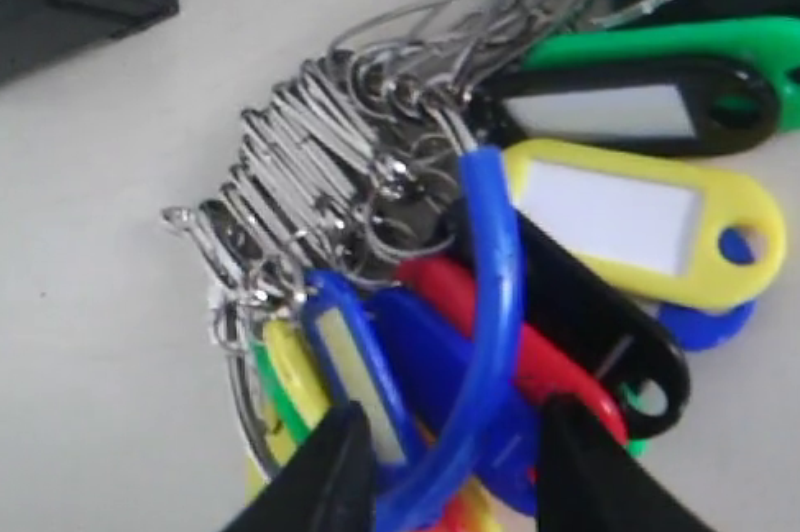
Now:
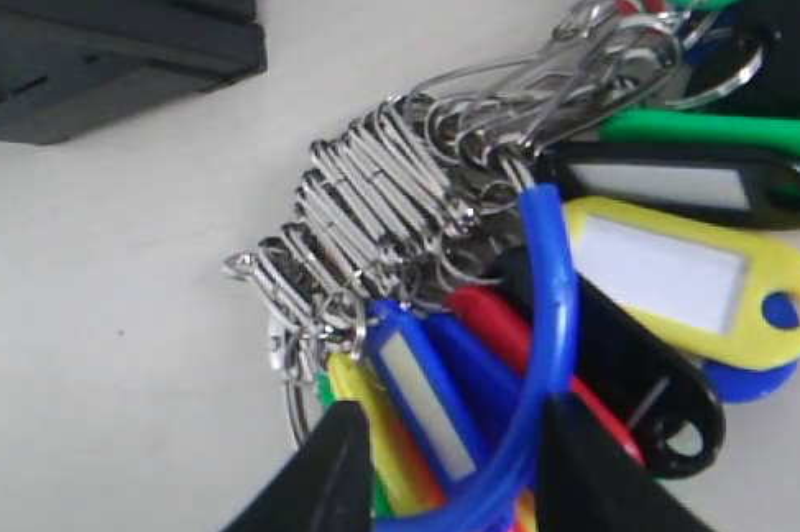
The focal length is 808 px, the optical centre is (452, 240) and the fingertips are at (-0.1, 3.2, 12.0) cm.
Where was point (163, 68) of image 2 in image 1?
[68, 9]
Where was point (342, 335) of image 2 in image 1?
[278, 302]
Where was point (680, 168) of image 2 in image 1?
[617, 89]
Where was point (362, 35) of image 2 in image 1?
out of view
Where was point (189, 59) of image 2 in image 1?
[95, 0]
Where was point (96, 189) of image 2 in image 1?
[14, 144]
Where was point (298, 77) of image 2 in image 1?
[214, 21]
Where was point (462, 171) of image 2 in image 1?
[391, 127]
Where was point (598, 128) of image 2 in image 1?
[527, 56]
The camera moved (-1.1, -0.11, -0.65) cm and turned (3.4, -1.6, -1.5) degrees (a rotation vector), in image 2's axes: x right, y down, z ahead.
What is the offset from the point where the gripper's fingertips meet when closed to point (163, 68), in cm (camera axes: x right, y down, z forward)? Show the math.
Same point in image 1: (68, 9)
Lens distortion: small
Corrected for the turn = (68, 9) rotated by (-3.4, 1.6, 1.5) degrees = (106, 53)
Parallax in x = 106 - 163 = -57 px
Pixels from centre = 106 - 452 = -346 px
Depth = (focal length * move right - pixels from centre * move ahead) / parallax = (808 * (-1.1) - (-346) * (-0.65)) / (-57) = (-888.8 - 224.9) / (-57) = -1113.7 / (-57) = 19.5 cm
Right of the camera = (x - centre x) * depth / focal length = (163 - 452) * 19.5 / 808 = -7.0 cm
Down from the camera = (y - centre y) * depth / focal length = (68 - 240) * 19.5 / 808 = -4.2 cm
From the fingertips = (right, down, depth) - fingertips = (-7.0, -4.2, 19.5) - (-0.1, 3.2, 12.0) = (-6.9, -7.4, 7.5) cm
If I closed now, would that point be between the fingertips? no
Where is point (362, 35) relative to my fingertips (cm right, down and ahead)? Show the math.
Same point in image 1: out of view, so can't triangulate
Estimated depth ~ 18.7 cm
Right of the camera = (x - centre x) * depth / focal length = (362 - 452) * 18.7 / 808 = -2.1 cm
Down from the camera = (y - centre y) * depth / focal length = (35 - 240) * 18.7 / 808 = -4.7 cm
From the fingertips = (right, down, depth) - fingertips = (-2.1, -4.7, 18.7) - (-0.1, 3.2, 12.0) = (-2.0, -7.9, 6.7) cm
If I closed now, would that point be between the fingertips? no
